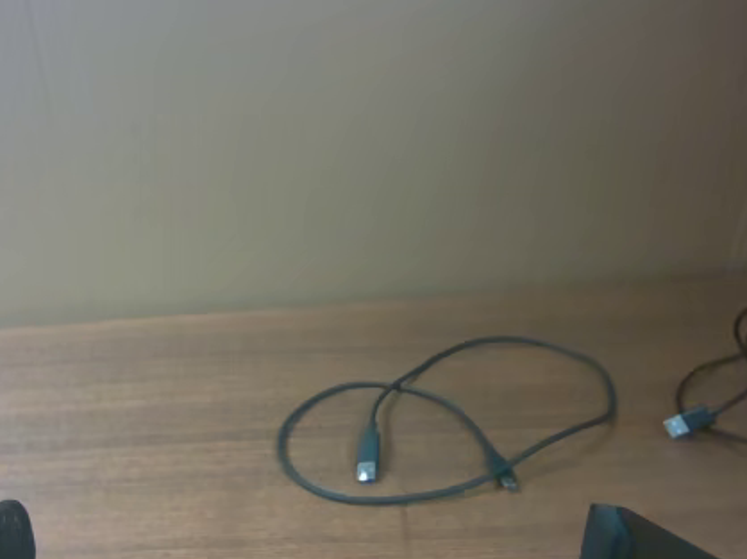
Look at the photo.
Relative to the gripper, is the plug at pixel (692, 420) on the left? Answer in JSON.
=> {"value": false}
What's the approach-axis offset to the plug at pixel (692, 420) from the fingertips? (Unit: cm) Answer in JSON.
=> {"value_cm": 25.9}
